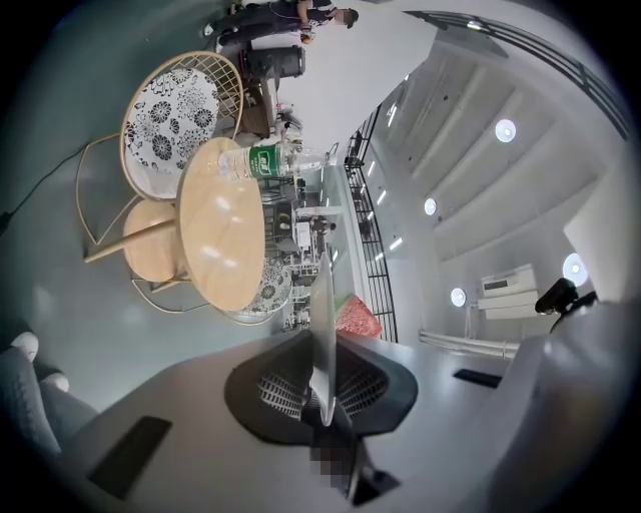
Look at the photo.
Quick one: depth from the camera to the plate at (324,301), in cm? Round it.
I'd say 10 centimeters.
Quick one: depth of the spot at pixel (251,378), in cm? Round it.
I'd say 5 centimeters.
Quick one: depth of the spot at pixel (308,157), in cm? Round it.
I'd say 35 centimeters.
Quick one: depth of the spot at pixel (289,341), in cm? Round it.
I'd say 9 centimeters.
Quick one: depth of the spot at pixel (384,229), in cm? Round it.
I'd say 542 centimeters.
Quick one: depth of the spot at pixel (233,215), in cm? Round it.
I'd say 43 centimeters.
